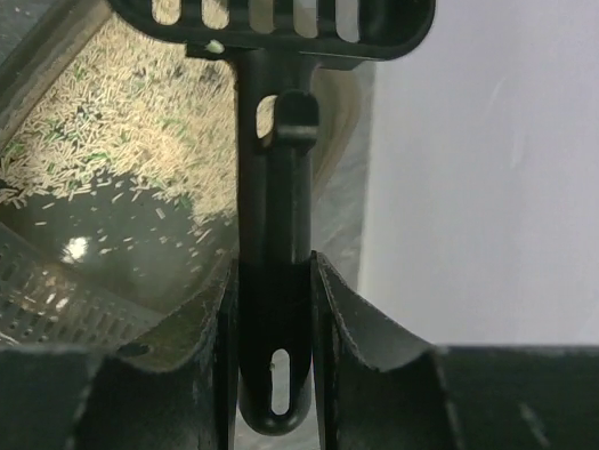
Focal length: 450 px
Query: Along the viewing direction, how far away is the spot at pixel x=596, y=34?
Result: Approximately 0.421 meters.
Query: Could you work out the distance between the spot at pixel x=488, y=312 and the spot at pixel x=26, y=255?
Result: Around 0.435 meters.
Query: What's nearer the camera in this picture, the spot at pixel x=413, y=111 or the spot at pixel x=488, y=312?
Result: Going with the spot at pixel x=488, y=312.
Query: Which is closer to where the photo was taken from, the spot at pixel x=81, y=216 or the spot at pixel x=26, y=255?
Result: That would be the spot at pixel x=26, y=255.
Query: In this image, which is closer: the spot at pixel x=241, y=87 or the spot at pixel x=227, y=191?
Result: The spot at pixel x=241, y=87 sits closer.
